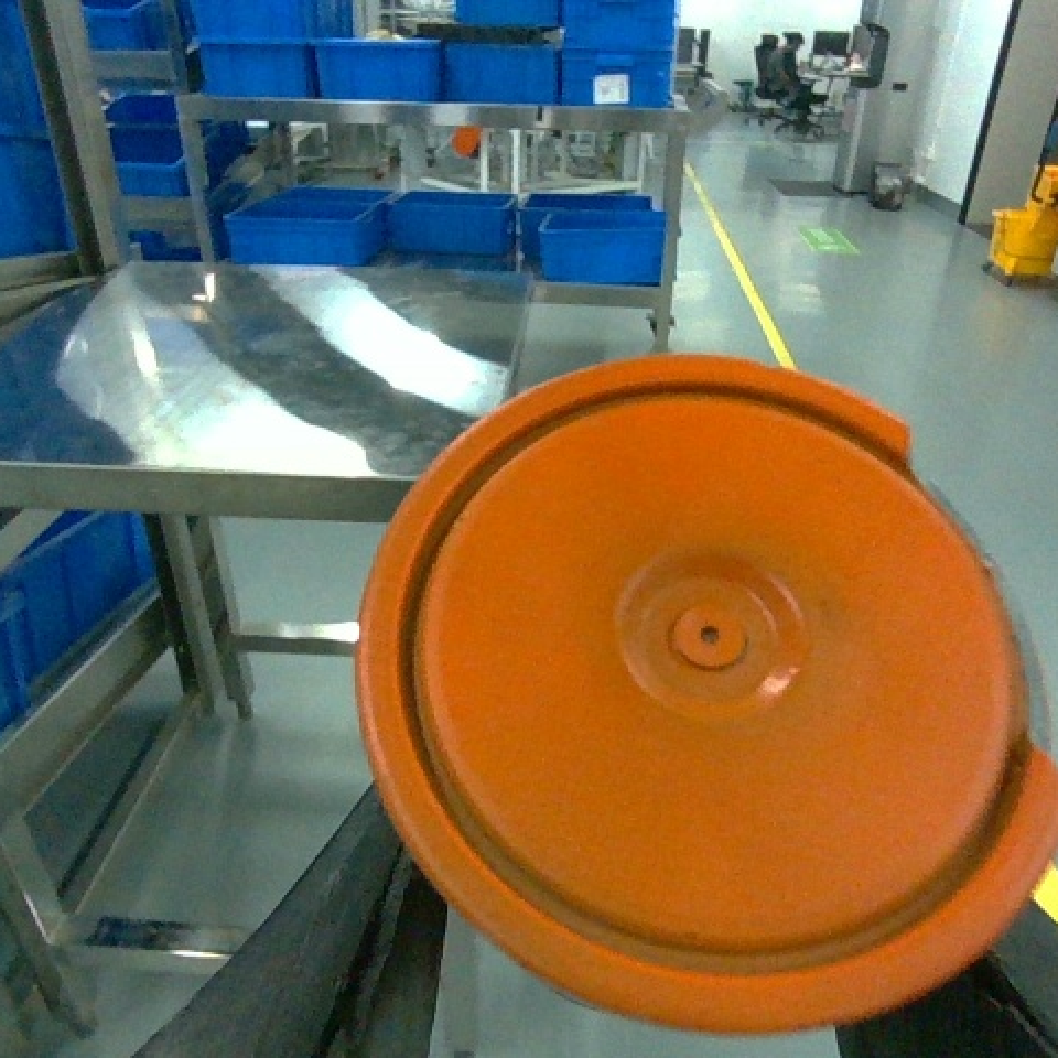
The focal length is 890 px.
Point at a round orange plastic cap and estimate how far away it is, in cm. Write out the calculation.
Position in the image: (691, 684)
Edges: (389, 811), (999, 597)
Size in pixels = sqrt((999 - 389)^2 + (811 - 597)^2) = 646 px
Actual size: about 4.8 cm
Depth = focal length * actual size / size in pixels = 890 * 4.8 / 646 = 6.6 cm
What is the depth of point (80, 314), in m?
0.98
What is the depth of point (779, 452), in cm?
6.7
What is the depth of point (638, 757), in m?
0.07
